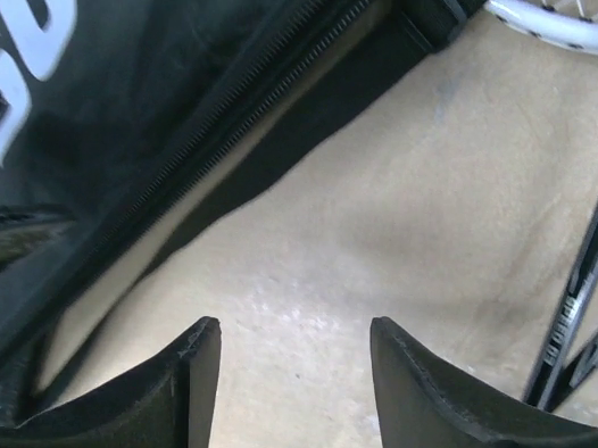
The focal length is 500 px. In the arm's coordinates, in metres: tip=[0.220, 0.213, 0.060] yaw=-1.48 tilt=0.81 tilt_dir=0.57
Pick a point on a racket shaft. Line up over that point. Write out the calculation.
Racket shaft: at (597, 242)
Where the gripper would land: (356, 290)
Offset right in the image ≈ 0.078 m
Offset up in the image ≈ 0.028 m
Image right, in the arm's axes = (cos(yaw), sin(yaw)) = (cos(-1.48), sin(-1.48)) = (0.091, -0.996)
Image up, in the arm's axes = (-sin(yaw), cos(yaw)) = (0.996, 0.091)
Move = offset right × image right + offset up × image up = 0.078 × (0.091, -0.996) + 0.028 × (0.996, 0.091) = (0.035, -0.075) m
Goal = tip + move = (0.220, 0.213) + (0.035, -0.075) = (0.255, 0.138) m
Length of the move = √(0.035² + (-0.075)²) = 0.083 m
Lined up already (within 0.02 m)? 0.083 ≥ 0.02, so no
